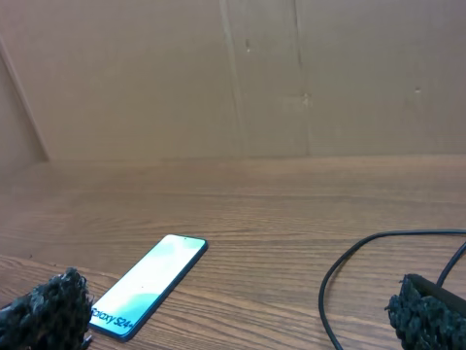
Input: Report fingertip-to-phone at (128, 304) range.
Output: ~30.8 cm
